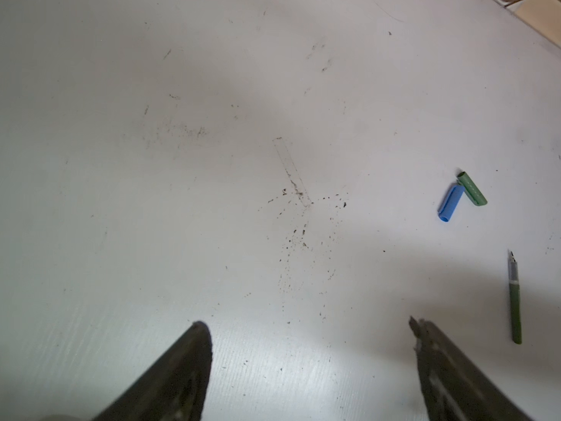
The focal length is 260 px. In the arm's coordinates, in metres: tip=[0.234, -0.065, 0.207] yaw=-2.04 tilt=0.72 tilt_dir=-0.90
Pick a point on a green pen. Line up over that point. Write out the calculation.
Green pen: pixel (513, 262)
Where the gripper would land: (249, 273)
Offset right in the image ≈ 0.392 m
Offset up in the image ≈ -0.002 m
Image right, in the arm's axes = (cos(yaw), sin(yaw)) = (cos(-2.04), sin(-2.04)) = (-0.452, -0.892)
Image up, in the arm's axes = (-sin(yaw), cos(yaw)) = (0.892, -0.452)
Move = offset right × image right + offset up × image up = 0.392 × (-0.452, -0.892) + (-0.002) × (0.892, -0.452) = (-0.179, -0.349) m
New position = tip + move = (0.234, -0.065) + (-0.179, -0.349) = (0.055, -0.414) m
Distance to move = √((-0.179)² + (-0.349)²) = 0.392 m
Lined up to begin with (within 0.02 m)? 0.392 ≥ 0.02, so no
